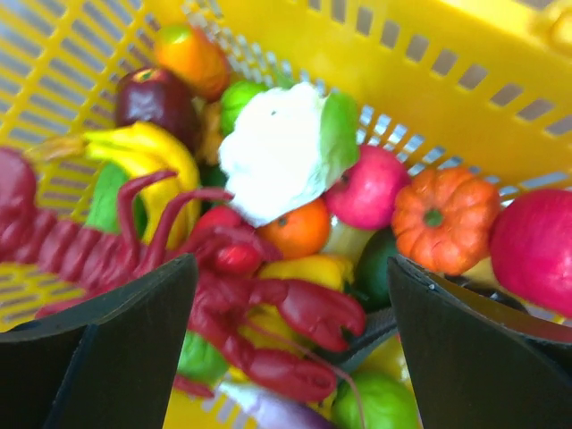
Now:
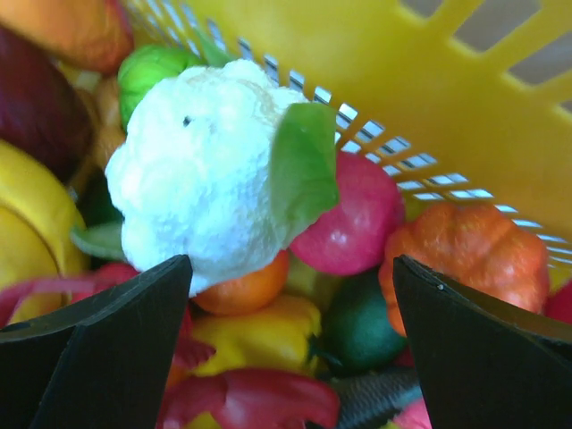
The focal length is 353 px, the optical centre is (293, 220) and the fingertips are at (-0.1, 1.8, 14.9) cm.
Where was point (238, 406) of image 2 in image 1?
[295, 301]
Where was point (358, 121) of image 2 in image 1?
[375, 116]
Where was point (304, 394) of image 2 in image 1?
[340, 303]
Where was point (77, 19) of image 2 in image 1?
[205, 64]
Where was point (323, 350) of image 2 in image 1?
[355, 289]
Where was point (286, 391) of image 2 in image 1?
[328, 298]
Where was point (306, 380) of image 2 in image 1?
[341, 295]
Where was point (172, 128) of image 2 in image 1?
[263, 118]
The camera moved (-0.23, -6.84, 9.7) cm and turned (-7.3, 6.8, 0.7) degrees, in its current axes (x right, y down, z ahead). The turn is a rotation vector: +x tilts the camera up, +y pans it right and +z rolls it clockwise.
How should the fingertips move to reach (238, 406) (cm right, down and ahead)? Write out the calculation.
Match in image 1: (295, 301)
Lens distortion: small
Without the rotation = (295, 301) rotated by (7.3, -6.8, -0.7) degrees = (254, 255)
Parallax in y = 255 - 406 = -151 px
Pixels from centre = 255 - 220 = 35 px
Depth = (focal length × move down - pixels from centre × move ahead) / parallax = (353 × (-6.84) - 35 × 9.7) / (-151) = (-2414.52 - 339.5) / (-151) = -2754.02 / (-151) = 18.2 cm
Right of the camera = (x - centre x) × depth / focal length = (238 - 293) × 18.2 / 353 = -2.8 cm
Down from the camera = (y - centre y) × depth / focal length = (406 - 220) × 18.2 / 353 = 9.6 cm
Offset = (right, down, depth) - fingertips = (-2.8, 9.6, 18.2) - (-0.1, 1.8, 14.9) = (-2.7, 7.8, 3.3) cm
Between the fingers? no
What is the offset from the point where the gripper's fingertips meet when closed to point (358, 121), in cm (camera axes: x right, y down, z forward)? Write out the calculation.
Match in image 1: (375, 116)
Lens distortion: small
Without the rotation = (375, 116) rotated by (7.3, -6.8, -0.7) degrees = (333, 67)
Parallax in y = 67 - 121 = -54 px
Pixels from centre = 67 - 220 = -153 px
Depth = (focal length × move down - pixels from centre × move ahead) / parallax = (353 × (-6.84) - (-153) × 9.7) / (-54) = (-2414.52 - (-1484.1)) / (-54) = -930.42 / (-54) = 17.2 cm
Right of the camera = (x - centre x) × depth / focal length = (358 - 293) × 17.2 / 353 = 3.2 cm
Down from the camera = (y - centre y) × depth / focal length = (121 - 220) × 17.2 / 353 = -4.8 cm
Offset = (right, down, depth) - fingertips = (3.2, -4.8, 17.2) - (-0.1, 1.8, 14.9) = (3.3, -6.6, 2.3) cm
Between the fingers? no
